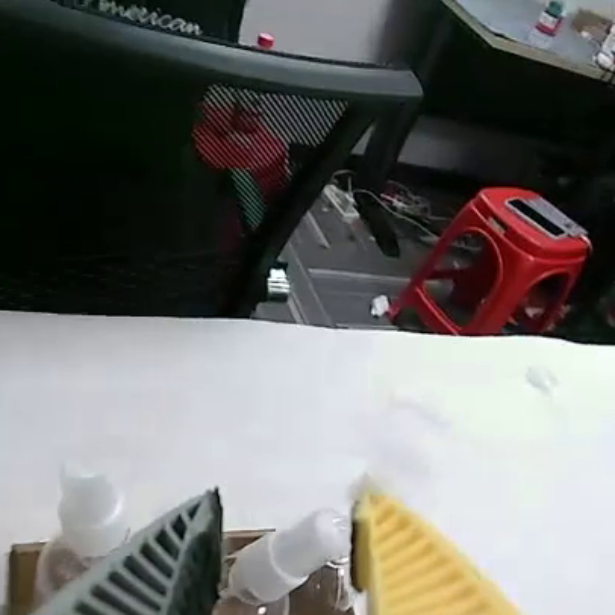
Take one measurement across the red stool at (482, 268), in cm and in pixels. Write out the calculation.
Actual size: about 37.4 cm
Edge pixels: (439, 238), (553, 320)
Size in the image = sqrt((553 - 439)^2 + (320 - 238)^2) = 140 px
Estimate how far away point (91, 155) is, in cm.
60.8
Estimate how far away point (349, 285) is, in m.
1.978
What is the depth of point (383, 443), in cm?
50.5
